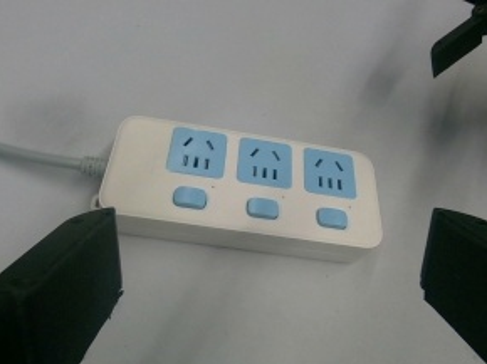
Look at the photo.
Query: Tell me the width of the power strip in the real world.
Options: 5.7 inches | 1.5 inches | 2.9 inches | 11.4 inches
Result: 2.9 inches
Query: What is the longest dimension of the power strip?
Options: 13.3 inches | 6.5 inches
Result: 6.5 inches
